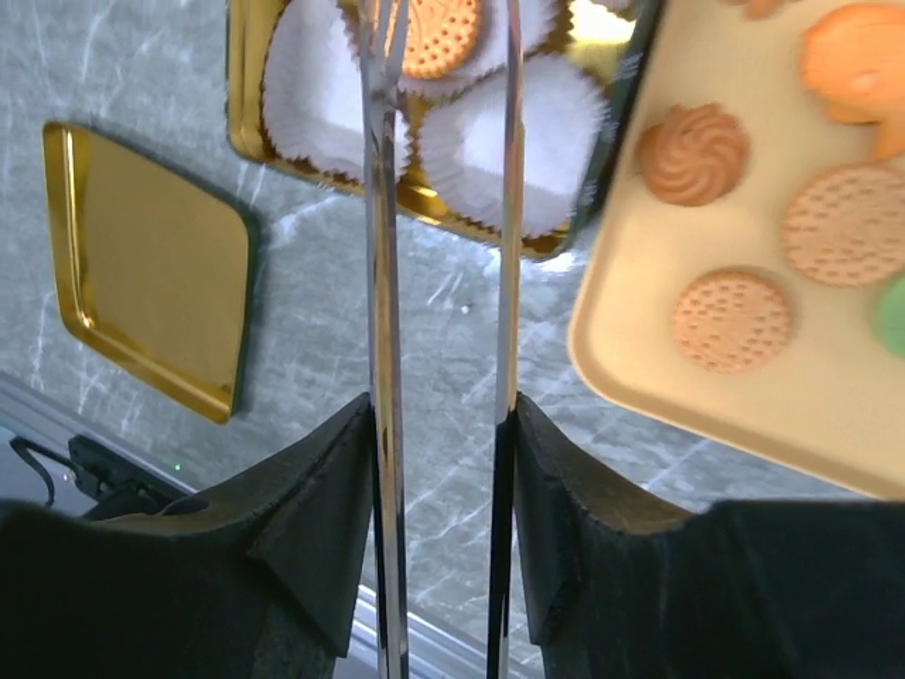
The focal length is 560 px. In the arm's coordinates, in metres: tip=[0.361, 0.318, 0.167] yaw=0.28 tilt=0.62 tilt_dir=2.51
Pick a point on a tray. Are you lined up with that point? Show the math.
Tray: at (152, 253)
Going straight down, the gripper lands at: (574, 266)
Error right in the image ≈ -0.297 m
Error up in the image ≈ -0.023 m, after correcting for the viewing angle (in raw pixels, the point is above the landing spot)
Image right, in the arm's axes = (cos(yaw), sin(yaw)) = (cos(0.28), sin(0.28)) = (0.961, 0.276)
Image up, in the arm's axes = (-sin(yaw), cos(yaw)) = (-0.276, 0.961)
Move = error right × image right + error up × image up = -0.297 × (0.961, 0.276) + (-0.023) × (-0.276, 0.961) = (-0.279, -0.104) m
New position = tip + move = (0.361, 0.318) + (-0.279, -0.104) = (0.082, 0.214) m
Distance to move = √((-0.279)² + (-0.104)²) = 0.298 m
Lined up (within 0.02 m)? 0.298 ≥ 0.02, so no
